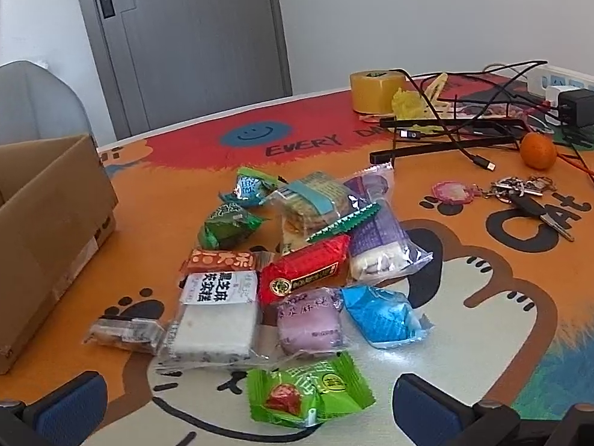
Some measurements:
To move the power strip toward the middle of the image, do I slide it right or left?
A. right
B. left
-> B
If a torch held at the camera lights two identical objects, which ends up lit more strongly, the power strip or the blue packet seen at <382, 316>?
A. the blue packet
B. the power strip
-> A
If the lens is focused on the power strip, should I tell the photographer to turn the focus farther or nearer to sharpen the green packet seen at <310, 389>?
A. farther
B. nearer
-> B
For which would a laser rangefinder at the camera measure a longer light flight time: the tape roll or the purple bun?
A. the purple bun
B. the tape roll
-> B
Suppose a pointer is wrongly resting on the power strip instead of the white cake. To fix it, should it slide right or left in the picture?
A. left
B. right
-> A
